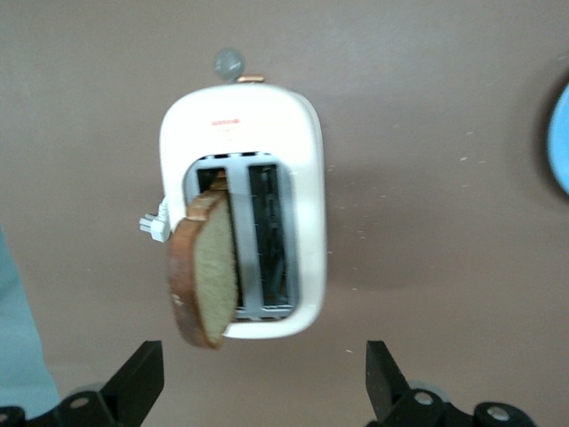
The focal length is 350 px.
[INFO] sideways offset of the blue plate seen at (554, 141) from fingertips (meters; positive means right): +0.306
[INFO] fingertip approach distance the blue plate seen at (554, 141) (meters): 0.227
